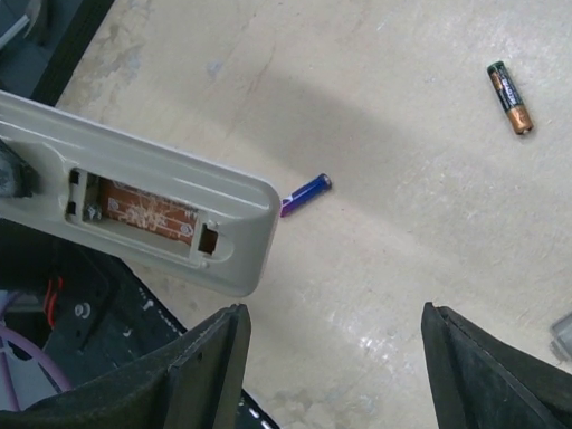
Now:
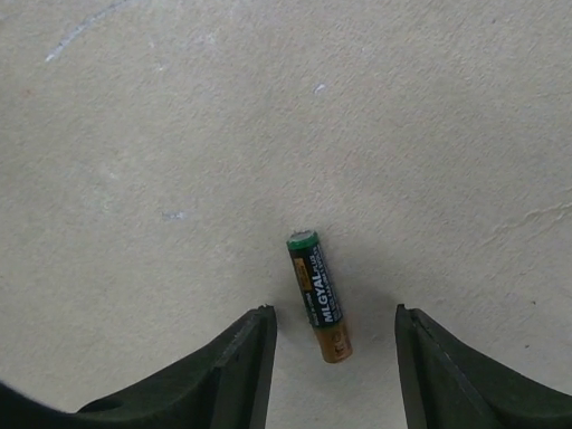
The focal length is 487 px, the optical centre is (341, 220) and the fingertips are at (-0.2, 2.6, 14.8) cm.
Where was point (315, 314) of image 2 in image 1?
[505, 100]
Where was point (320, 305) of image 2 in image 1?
[508, 96]
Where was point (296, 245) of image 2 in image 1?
[491, 66]
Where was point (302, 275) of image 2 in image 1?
[496, 81]
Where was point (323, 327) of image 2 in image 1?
[510, 108]
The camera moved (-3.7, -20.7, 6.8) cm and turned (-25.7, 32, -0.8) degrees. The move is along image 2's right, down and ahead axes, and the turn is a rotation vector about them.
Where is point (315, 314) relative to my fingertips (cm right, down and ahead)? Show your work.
In image 1: (505, 100)
Lens distortion: small
Without the rotation = (505, 100) rotated by (25.7, -32, 0.8) degrees = (229, -177)
Shift in y = -177 − 314 = -491 px
Pixels from centre = -177 − 220 = -397 px
Depth = (focal length × move down − pixels from centre × move ahead) ÷ shift = (487 × (-20.7) − (-397) × 6.8) ÷ (-491) = (-10080.9 − (-2699.6)) ÷ (-491) = -7381.3 ÷ (-491) = 15.0 cm
Right of the camera = (x − centre x) × depth ÷ focal length = (315 − 341) × 15.0 ÷ 487 = -0.8 cm
Down from the camera = (y − centre y) × depth ÷ focal length = (314 − 220) × 15.0 ÷ 487 = 2.9 cm
From the fingertips = (right, down, depth) − fingertips = (-0.8, 2.9, 15.0) − (-0.2, 2.6, 14.8) = (-0.6, 0.3, 0.2) cm
If I closed now, would that point be between the fingertips? yes
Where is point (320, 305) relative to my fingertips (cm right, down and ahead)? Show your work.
In image 1: (508, 96)
Lens distortion: small
Without the rotation = (508, 96) rotated by (25.7, -32, 0.8) degrees = (233, -181)
Shift in y = -181 − 305 = -486 px
Pixels from centre = -181 − 220 = -401 px
Depth = (focal length × move down − pixels from centre × move ahead) ÷ shift = (487 × (-20.7) − (-401) × 6.8) ÷ (-486) = (-10080.9 − (-2726.8)) ÷ (-486) = -7354.1 ÷ (-486) = 15.1 cm
Right of the camera = (x − centre x) × depth ÷ focal length = (320 − 341) × 15.1 ÷ 487 = -0.7 cm
Down from the camera = (y − centre y) × depth ÷ focal length = (305 − 220) × 15.1 ÷ 487 = 2.6 cm
From the fingertips = (right, down, depth) − fingertips = (-0.7, 2.6, 15.1) − (-0.2, 2.6, 14.8) = (-0.5, 0.0, 0.3) cm
If I closed now, would that point be between the fingertips? yes
